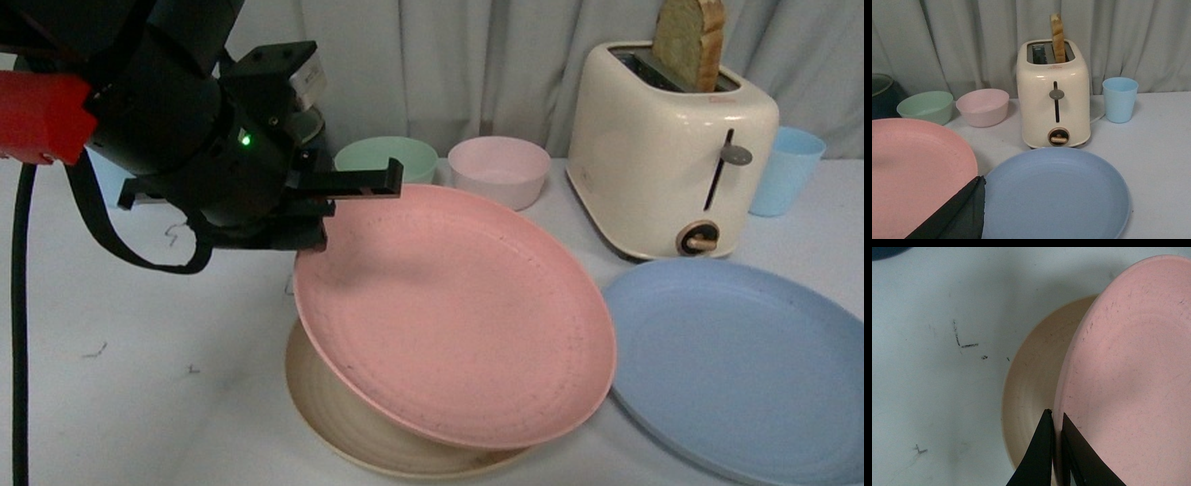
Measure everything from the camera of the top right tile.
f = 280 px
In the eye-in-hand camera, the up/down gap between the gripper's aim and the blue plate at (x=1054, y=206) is 25.4 centimeters down.
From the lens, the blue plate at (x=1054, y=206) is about 41.2 centimeters away.
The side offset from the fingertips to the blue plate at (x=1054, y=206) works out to 2.4 centimeters left.
